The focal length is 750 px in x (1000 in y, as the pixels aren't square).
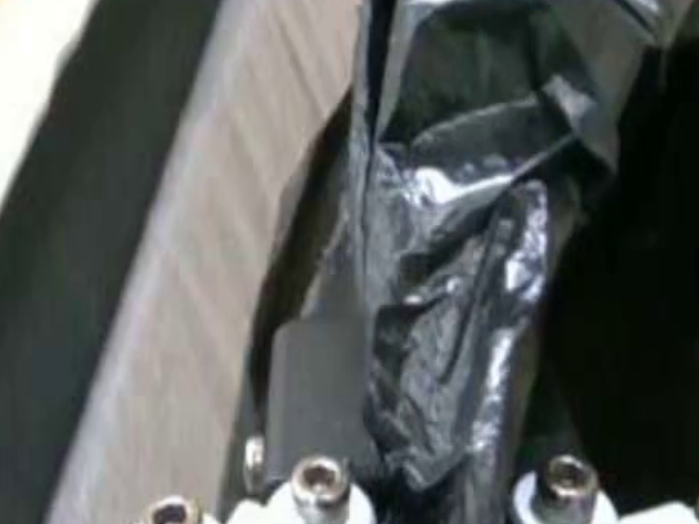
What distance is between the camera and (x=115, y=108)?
37.8cm

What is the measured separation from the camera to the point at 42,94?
1.035ft

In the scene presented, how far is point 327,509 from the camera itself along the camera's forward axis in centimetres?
9.3

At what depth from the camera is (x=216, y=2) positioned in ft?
1.558

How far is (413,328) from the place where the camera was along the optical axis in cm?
10.4

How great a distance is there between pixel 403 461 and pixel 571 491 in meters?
0.022

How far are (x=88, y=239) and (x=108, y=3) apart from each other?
91 mm

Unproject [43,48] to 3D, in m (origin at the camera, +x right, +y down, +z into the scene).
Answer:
(-0.130, -0.068, 0.314)

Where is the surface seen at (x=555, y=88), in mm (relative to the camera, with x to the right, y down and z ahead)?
(29, -18, 108)

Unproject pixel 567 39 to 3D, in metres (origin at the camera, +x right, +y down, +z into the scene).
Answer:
(0.031, -0.024, 0.108)

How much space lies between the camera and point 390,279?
106 mm

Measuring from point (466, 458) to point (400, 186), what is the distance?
1.22 inches

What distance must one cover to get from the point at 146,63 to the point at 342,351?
1.047 feet

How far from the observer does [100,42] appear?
1.206ft

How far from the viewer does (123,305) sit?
0.376 m

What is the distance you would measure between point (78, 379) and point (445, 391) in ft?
0.925

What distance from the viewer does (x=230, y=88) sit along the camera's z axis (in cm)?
47.8

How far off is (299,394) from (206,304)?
338 mm
